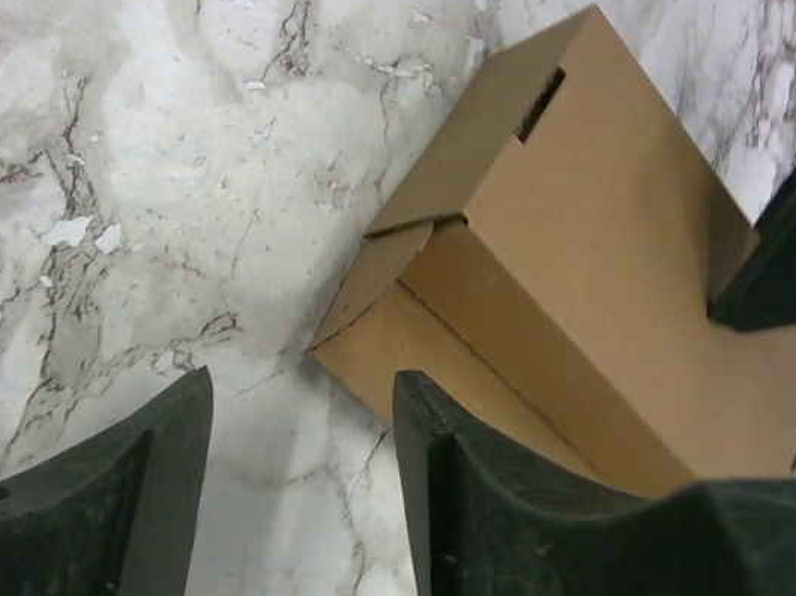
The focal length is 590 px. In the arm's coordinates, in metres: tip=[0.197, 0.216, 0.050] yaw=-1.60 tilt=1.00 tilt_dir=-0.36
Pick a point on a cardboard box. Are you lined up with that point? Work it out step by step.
Cardboard box: pixel (544, 260)
Spot straight below the gripper: (249, 371)
Error right in the image ≈ 0.069 m
Error up in the image ≈ 0.032 m
Image right, in the arm's axes = (cos(yaw), sin(yaw)) = (cos(-1.60), sin(-1.60)) = (-0.029, -1.000)
Image up, in the arm's axes = (-sin(yaw), cos(yaw)) = (1.000, -0.029)
Move = error right × image right + error up × image up = 0.069 × (-0.029, -1.000) + 0.032 × (1.000, -0.029) = (0.030, -0.070) m
New position = tip + move = (0.197, 0.216) + (0.030, -0.070) = (0.227, 0.146) m
Distance to move = √(0.030² + (-0.070)²) = 0.076 m
Lined up (within 0.02 m)? 0.076 ≥ 0.02, so no
